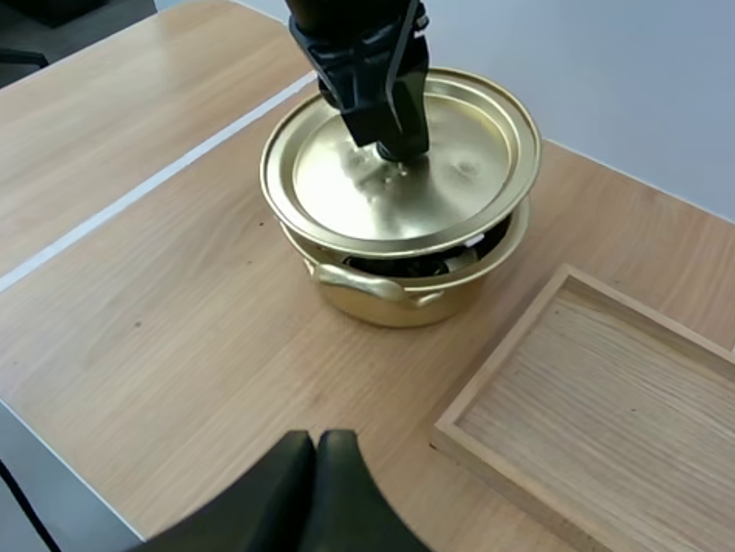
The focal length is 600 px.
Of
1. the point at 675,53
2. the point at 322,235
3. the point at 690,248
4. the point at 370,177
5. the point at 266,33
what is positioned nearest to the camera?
the point at 322,235

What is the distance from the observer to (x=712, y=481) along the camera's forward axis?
1.089 ft

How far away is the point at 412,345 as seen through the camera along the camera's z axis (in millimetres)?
403

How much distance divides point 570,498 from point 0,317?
390mm

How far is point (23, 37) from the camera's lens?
81.14 inches

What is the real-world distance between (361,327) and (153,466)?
0.511ft

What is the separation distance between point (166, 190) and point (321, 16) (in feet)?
0.903

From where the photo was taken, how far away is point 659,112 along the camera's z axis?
46.2 centimetres

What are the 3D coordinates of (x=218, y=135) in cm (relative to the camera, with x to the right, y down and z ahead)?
(-13.4, -12.7, 54.8)

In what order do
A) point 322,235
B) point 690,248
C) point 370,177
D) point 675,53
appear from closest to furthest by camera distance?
point 322,235 < point 370,177 < point 675,53 < point 690,248

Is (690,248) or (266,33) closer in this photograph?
(690,248)

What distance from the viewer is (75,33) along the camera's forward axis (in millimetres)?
2080

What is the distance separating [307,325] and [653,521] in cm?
24.2

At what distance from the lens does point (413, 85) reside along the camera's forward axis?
0.993 ft

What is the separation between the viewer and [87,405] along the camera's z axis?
0.375 meters

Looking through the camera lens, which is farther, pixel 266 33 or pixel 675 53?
pixel 266 33

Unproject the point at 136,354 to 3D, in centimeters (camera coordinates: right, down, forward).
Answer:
(-15.2, 5.2, 39.9)

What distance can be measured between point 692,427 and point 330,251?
0.242m

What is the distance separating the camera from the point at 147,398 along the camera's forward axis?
37.8 centimetres

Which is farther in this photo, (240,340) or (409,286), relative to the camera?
(240,340)

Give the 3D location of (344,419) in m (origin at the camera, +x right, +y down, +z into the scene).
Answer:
(-0.014, 0.089, 0.368)

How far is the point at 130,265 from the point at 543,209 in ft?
1.065

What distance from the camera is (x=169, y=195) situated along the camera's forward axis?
0.497m
